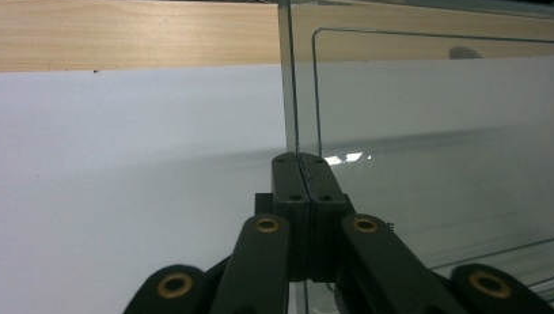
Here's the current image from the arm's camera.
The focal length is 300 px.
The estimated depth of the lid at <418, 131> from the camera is 221 millimetres.
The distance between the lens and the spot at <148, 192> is 156 millimetres.
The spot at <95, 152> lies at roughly 159 millimetres from the camera.
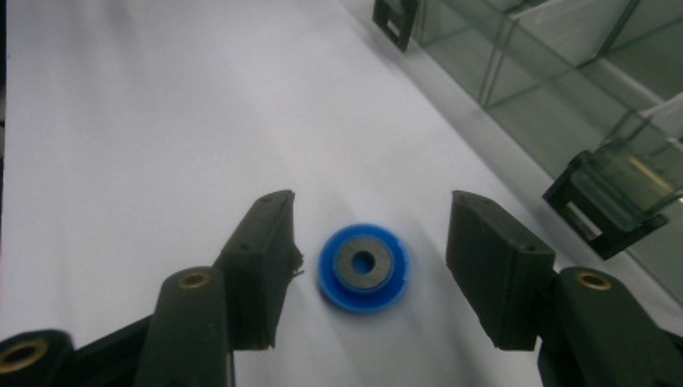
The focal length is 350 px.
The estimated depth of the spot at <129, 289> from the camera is 121 millimetres.
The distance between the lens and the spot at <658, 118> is 91 millimetres.
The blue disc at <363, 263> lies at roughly 112 millimetres from the camera.
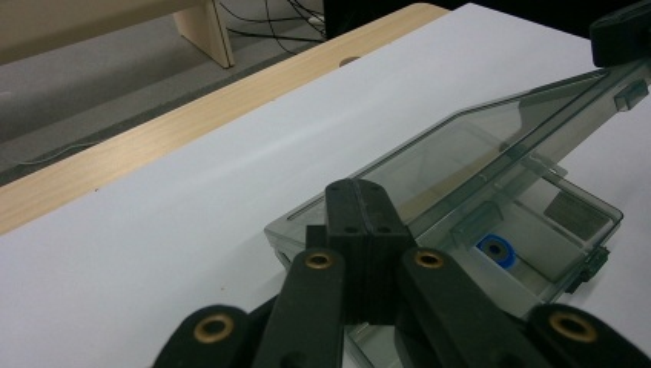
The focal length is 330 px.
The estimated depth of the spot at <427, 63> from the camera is 428 millimetres.
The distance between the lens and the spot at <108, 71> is 1683 millimetres.
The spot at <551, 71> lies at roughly 415 millimetres from the camera.
